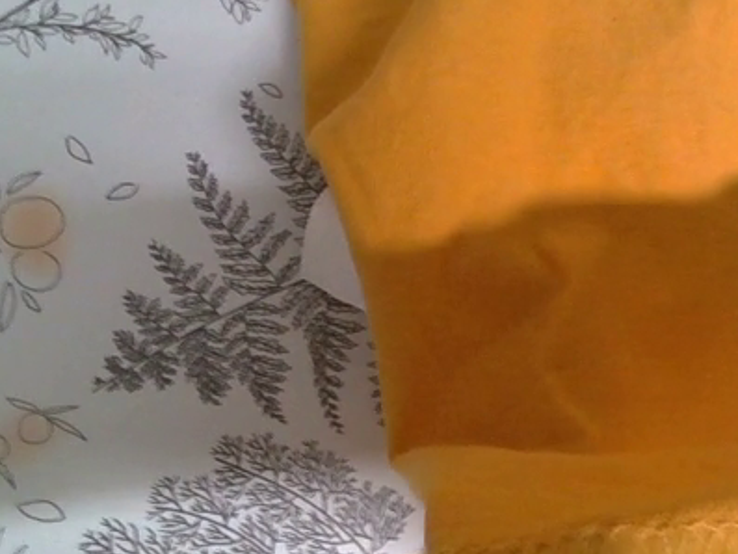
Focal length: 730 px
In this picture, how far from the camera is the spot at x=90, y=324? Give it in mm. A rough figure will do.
159 millimetres
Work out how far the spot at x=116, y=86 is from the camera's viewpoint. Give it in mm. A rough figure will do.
162 millimetres
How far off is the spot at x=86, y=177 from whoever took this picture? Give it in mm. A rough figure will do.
160 millimetres
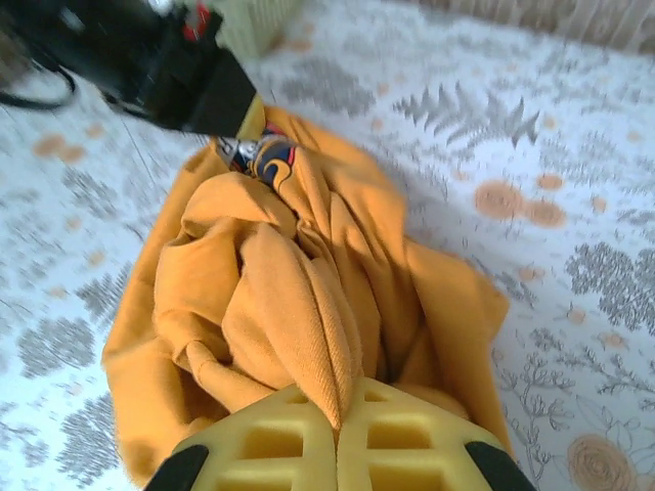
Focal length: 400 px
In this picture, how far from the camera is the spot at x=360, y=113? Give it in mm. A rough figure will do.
448 millimetres
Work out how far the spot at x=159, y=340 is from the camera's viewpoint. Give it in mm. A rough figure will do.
162 millimetres
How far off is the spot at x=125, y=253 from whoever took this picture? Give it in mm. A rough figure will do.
379 millimetres
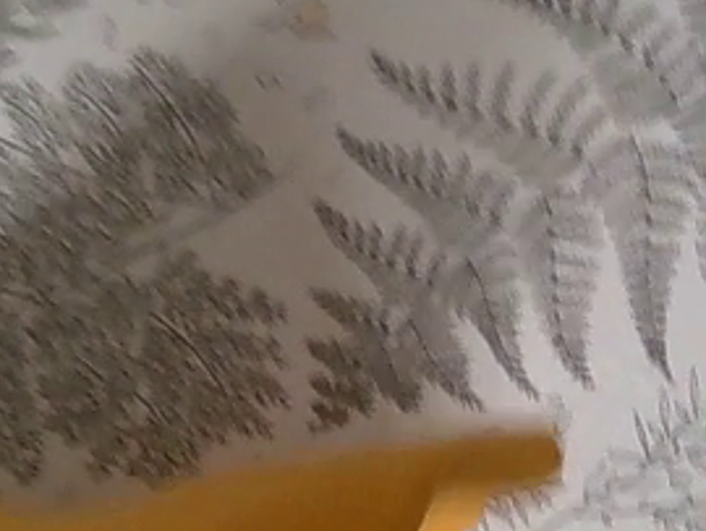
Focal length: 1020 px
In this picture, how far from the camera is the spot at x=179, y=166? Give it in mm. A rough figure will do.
248 millimetres
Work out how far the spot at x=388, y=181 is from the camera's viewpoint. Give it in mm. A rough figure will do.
242 millimetres
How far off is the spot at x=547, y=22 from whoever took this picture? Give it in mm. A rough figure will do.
240 millimetres
